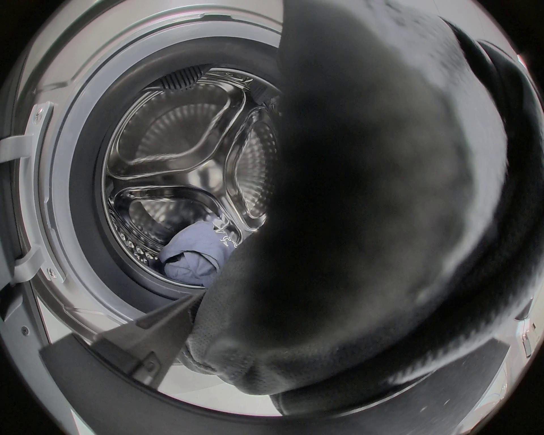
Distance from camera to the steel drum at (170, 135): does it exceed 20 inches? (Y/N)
N.
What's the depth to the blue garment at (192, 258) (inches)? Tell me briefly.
Roughly 8.8 inches from the viewpoint.
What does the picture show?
It shows an open front-loading washing machine with a blue cloth inside its metal drum and a large dark fabric item in front of it.
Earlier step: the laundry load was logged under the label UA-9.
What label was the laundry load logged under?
UA-9
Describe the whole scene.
The camera looks into the open door of a front-loading washing machine with a shiny metal drum. A bunched blue cloth with some white markings lies at the bottom of the drum. A large dark grey and black fabric item fills much of the right side, close to the camera.
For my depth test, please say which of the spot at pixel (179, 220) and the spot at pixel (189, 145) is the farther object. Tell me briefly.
The spot at pixel (179, 220) is further.
